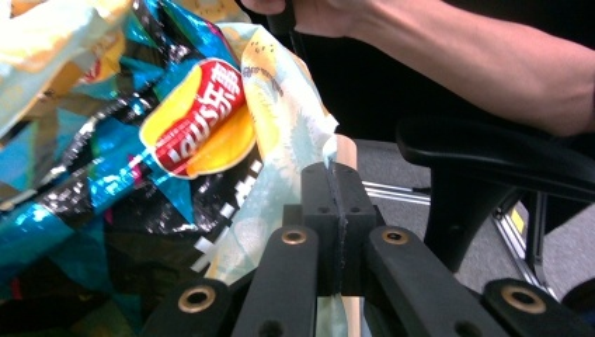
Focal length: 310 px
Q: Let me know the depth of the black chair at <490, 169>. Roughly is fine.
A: Roughly 13 in from the viewpoint.
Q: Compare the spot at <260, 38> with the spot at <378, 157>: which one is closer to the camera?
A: Going with the spot at <260, 38>.
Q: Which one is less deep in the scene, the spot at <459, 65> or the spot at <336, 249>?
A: That would be the spot at <336, 249>.
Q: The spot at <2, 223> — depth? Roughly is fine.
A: Around 3 in.
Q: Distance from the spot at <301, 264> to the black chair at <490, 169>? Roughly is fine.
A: Approximately 13 in.
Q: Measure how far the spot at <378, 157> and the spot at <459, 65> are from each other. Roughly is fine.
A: 51 in
